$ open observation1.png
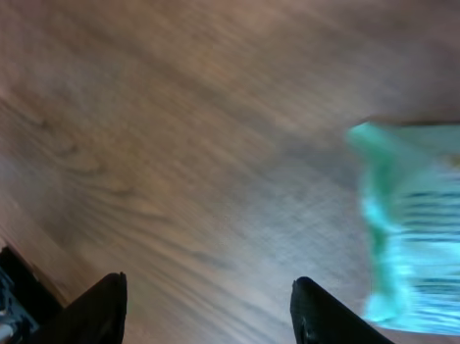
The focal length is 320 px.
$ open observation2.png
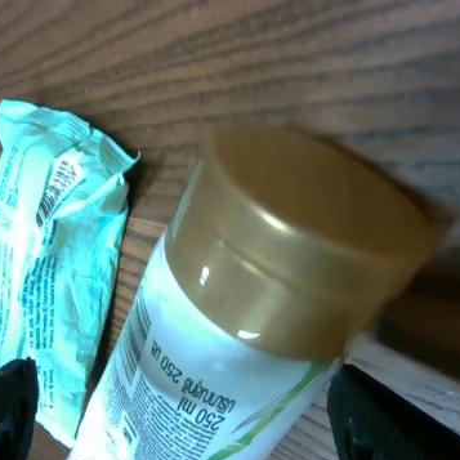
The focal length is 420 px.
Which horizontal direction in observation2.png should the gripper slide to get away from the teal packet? Right
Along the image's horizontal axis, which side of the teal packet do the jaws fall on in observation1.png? Left
